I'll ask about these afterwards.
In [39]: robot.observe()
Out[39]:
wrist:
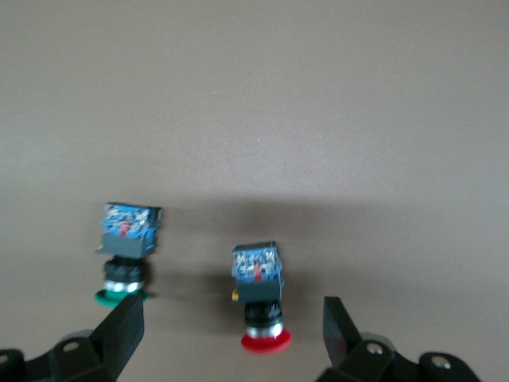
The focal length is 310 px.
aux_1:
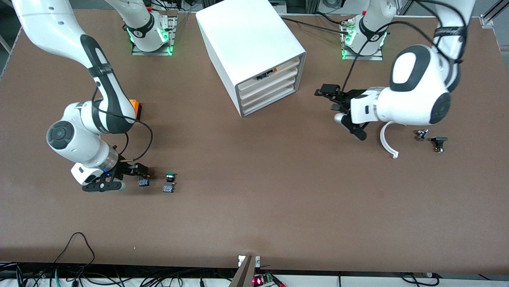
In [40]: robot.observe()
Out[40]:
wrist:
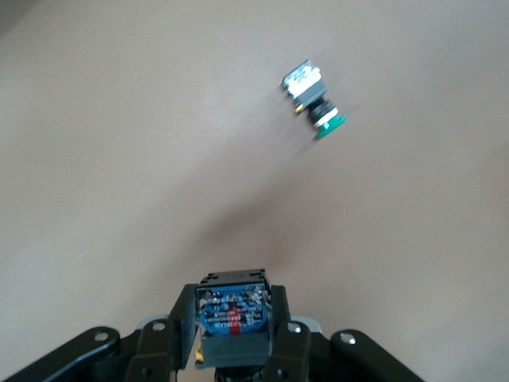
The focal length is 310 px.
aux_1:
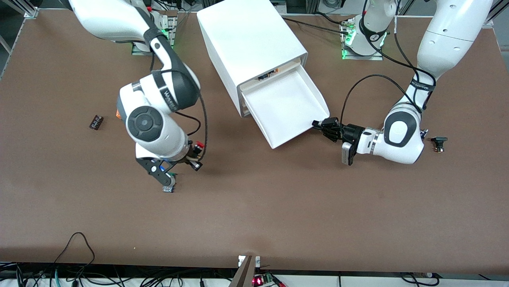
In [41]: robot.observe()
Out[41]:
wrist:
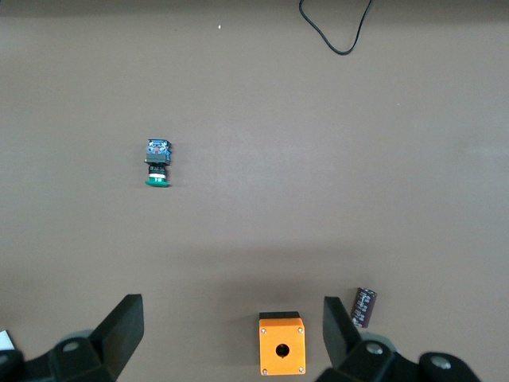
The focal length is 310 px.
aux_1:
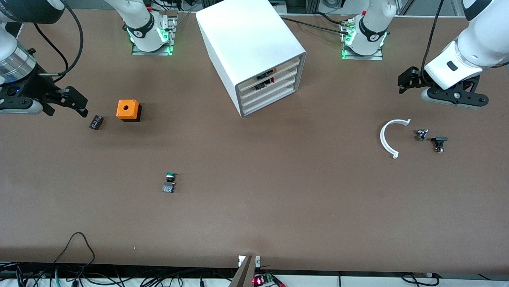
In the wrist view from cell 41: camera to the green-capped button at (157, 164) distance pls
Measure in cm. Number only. 52.9
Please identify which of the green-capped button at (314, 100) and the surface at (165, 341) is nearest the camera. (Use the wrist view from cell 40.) surface at (165, 341)
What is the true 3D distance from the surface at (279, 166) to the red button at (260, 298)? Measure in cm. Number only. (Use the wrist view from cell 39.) 10.3
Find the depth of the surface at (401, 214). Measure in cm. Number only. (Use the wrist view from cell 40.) 38.4
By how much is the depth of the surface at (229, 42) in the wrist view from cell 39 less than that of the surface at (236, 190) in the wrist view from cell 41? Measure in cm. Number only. 30.2
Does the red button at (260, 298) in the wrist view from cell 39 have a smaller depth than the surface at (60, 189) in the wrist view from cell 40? yes
